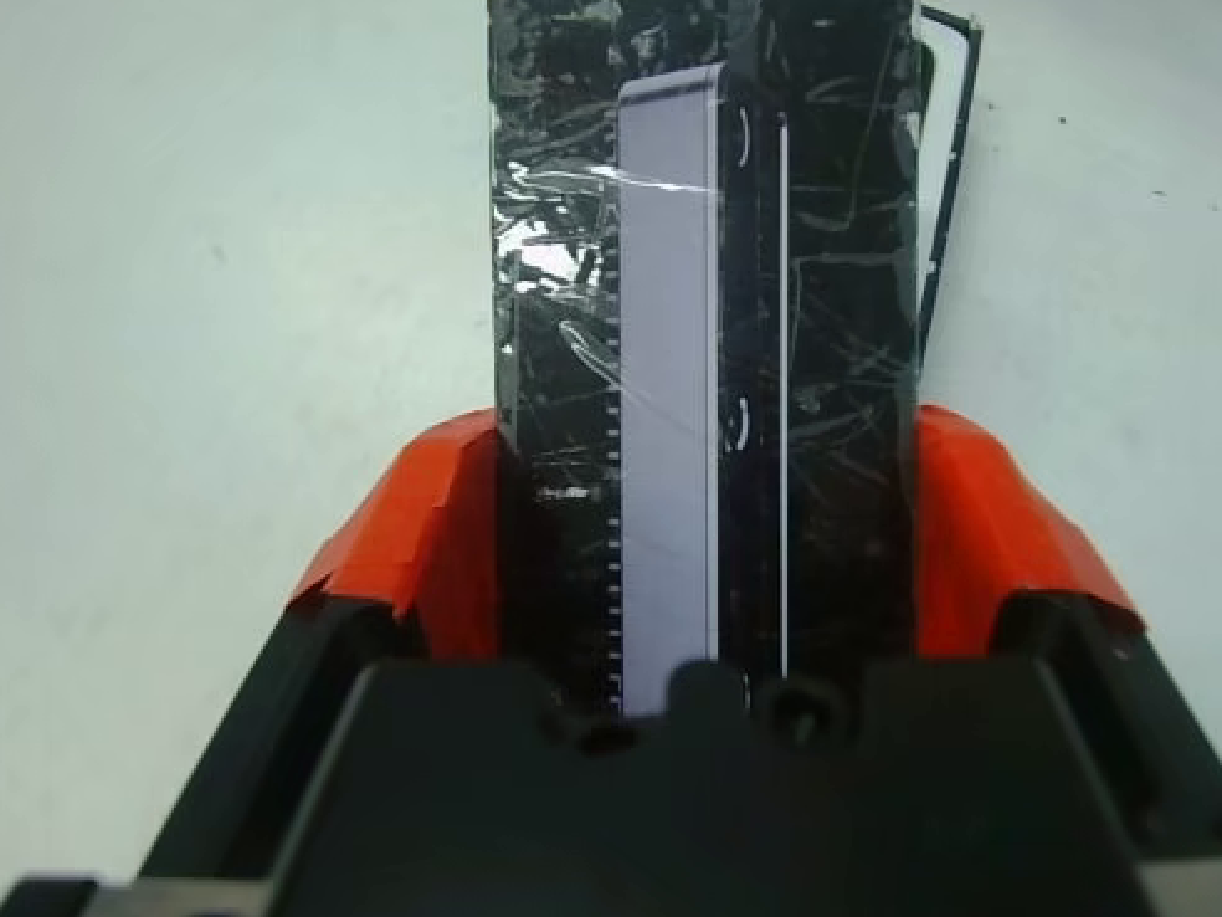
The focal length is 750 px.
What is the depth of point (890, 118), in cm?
10.6
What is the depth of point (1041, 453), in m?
0.158
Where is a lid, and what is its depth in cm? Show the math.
Pixel: (709, 346)
Edge pixels: (497, 345), (916, 338)
Apparent span = sqrt((916 - 497)^2 + (345 - 338)^2) = 419 px
Actual span: about 6.1 cm
Depth = focal length * actual span / apparent span = 750 * 6.1 / 419 = 10.9 cm
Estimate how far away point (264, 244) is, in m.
0.158
